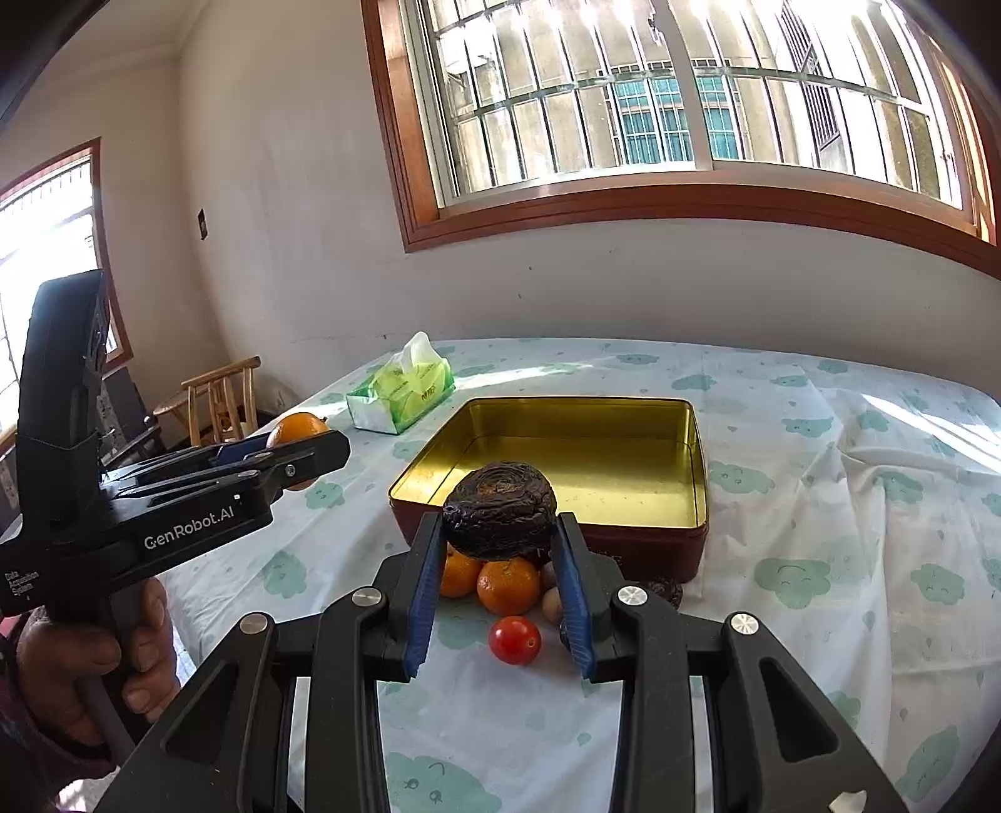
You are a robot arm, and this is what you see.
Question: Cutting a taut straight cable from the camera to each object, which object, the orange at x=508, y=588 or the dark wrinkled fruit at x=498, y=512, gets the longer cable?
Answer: the orange

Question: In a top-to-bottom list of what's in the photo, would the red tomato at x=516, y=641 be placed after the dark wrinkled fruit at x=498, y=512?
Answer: yes

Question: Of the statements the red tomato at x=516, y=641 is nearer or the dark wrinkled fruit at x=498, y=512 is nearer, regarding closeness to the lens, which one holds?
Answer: the dark wrinkled fruit is nearer

